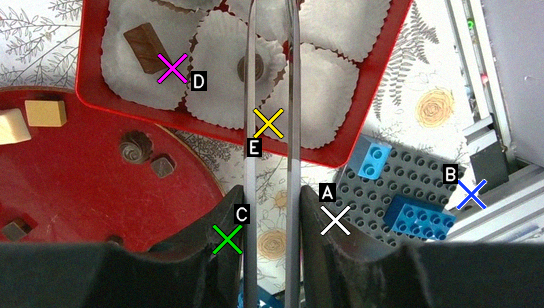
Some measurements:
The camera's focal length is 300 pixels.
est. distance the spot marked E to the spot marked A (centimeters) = 17.5
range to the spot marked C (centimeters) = 8.6
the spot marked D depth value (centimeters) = 24.7
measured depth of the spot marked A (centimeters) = 9.6
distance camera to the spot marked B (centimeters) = 33.1
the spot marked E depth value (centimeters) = 26.3
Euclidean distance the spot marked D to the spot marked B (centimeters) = 33.8
